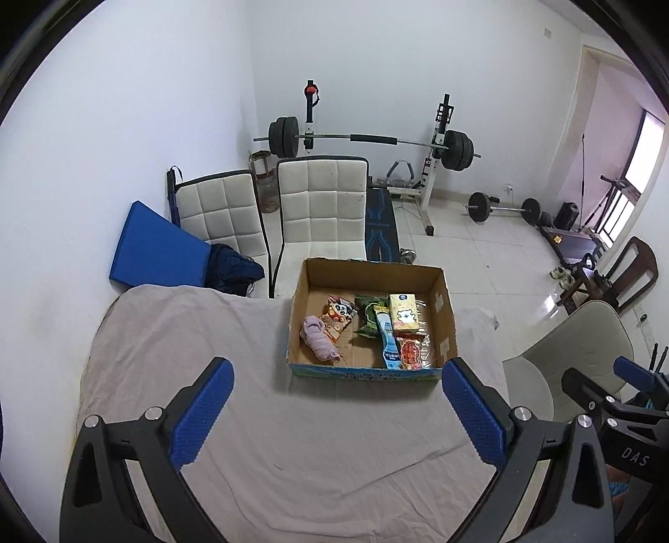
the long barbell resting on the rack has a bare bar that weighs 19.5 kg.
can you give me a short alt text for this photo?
a robot's grippers reach towards an open box of snack packets on a cloth-covered surface, with weights and chairs in the white room behind.

Which is further off, the blue mat seen at [157, 247] or the grey cloth seen at [293, 451]?
The blue mat

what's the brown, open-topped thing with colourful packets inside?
it's a cardboard box.

What's the camera's distance to the spot seen at [404, 314]?
About 55.8 cm

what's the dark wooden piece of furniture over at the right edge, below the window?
it's a wooden chair.

I want to know how far the red packet seen at [412, 353] is from the camera.
About 52.1 cm

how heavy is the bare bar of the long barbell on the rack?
the bare bar weighs 19.5 kg.

